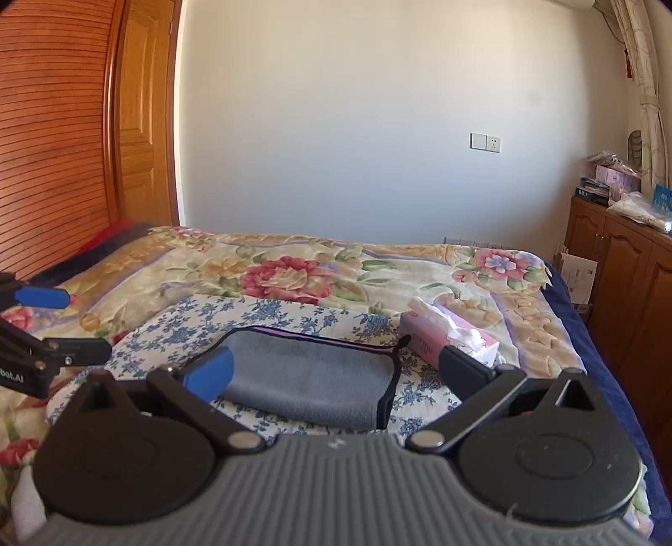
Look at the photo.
is point (263, 235) behind point (374, 75) depth-wise
Nope
What is the distance between the camera and point (500, 95) in centimetres? Number only.
131
Now find how far point (263, 235) is from point (333, 419). Give it in centimetres. Number only.
87
Depth estimate for point (594, 299), please. Give it in centimetres. Number only.
112
What depth would a depth sensor at the camera report for point (483, 46) in centimetres? Number only.
121
Which is nearest the camera out of point (333, 419) and point (458, 230)?
point (333, 419)
